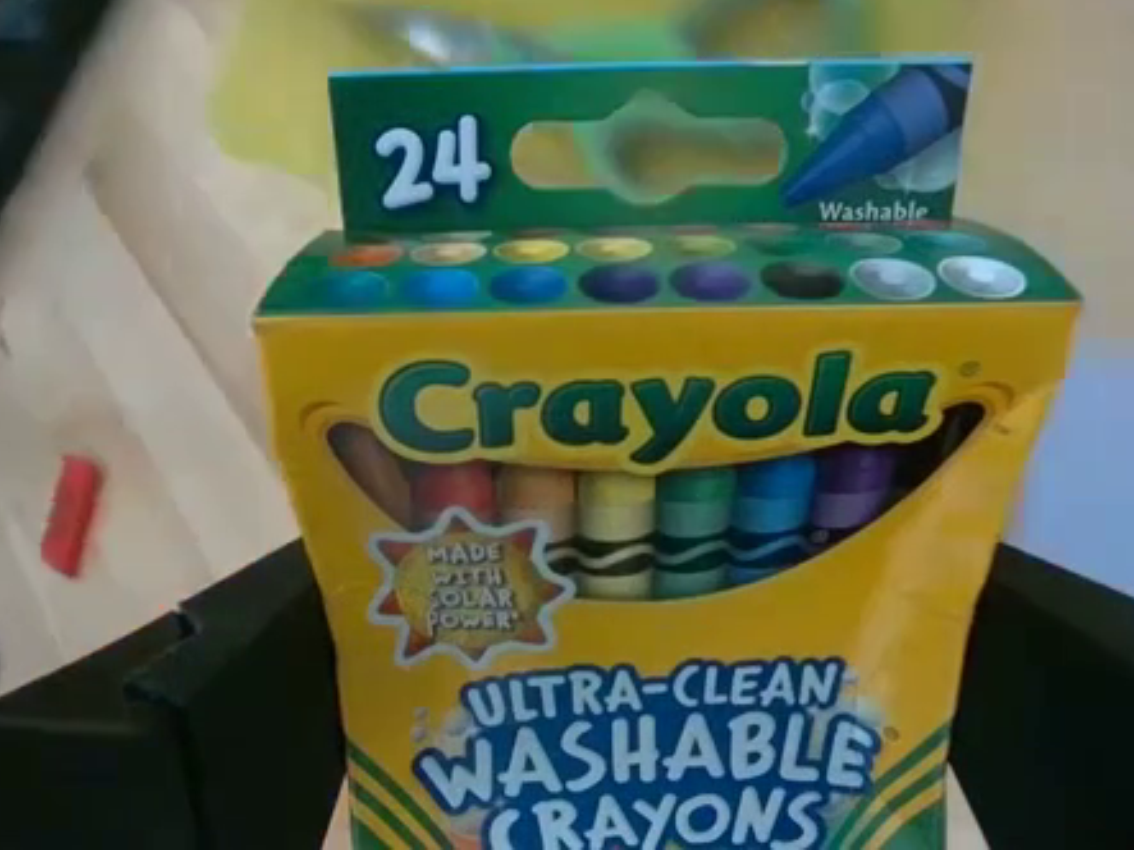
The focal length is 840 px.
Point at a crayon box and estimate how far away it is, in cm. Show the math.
Position in the image: (661, 380)
Edge pixels: (277, 454), (1027, 454)
Span in the image = 1027 − 277 = 750 px
Actual span ≈ 6.4 cm
Distance = focal length × actual span / span in the image = 840 × 6.4 / 750 = 7.2 cm
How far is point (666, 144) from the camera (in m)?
0.082
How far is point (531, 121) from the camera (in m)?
0.082
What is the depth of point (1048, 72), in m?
0.184
